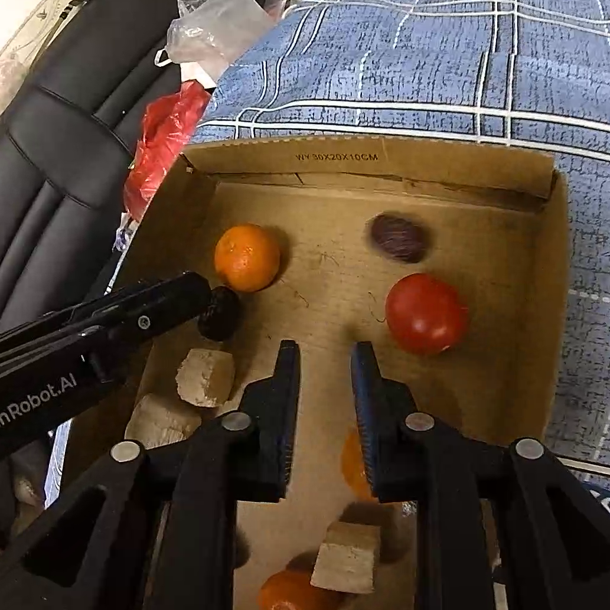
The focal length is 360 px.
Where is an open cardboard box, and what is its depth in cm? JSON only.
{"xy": [368, 160], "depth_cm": 15.7}
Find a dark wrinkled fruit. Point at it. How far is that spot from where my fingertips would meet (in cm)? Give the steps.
Where the fingertips would meet: at (324, 355), depth ≈ 12.9 cm
Dark wrinkled fruit: at (222, 313), depth ≈ 17.1 cm
Ahead = object depth - fingertip depth = 17.1 - 12.9 = 4.2 cm
Right of the fingertips ≈ -4.9 cm
Down from the fingertips ≈ -0.8 cm
Total distance = sqrt(ahead^2 + right^2 + down^2) = sqrt(4.2^2 + (-4.9)^2 + (-0.8)^2) = 6.5 cm
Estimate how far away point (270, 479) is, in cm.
6.6
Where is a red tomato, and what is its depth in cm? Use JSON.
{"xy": [425, 313], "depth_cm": 12.3}
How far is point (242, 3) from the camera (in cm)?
55.1
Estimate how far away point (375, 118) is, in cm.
18.4
